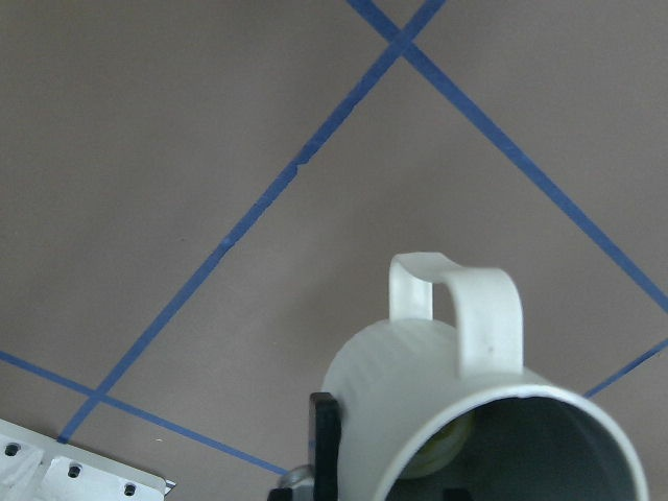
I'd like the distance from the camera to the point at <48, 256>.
Roughly 0.359 m.
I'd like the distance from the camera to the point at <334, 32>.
Roughly 0.293 m.
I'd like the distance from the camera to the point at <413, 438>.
Roughly 0.124 m.
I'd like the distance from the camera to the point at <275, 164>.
Roughly 0.335 m.
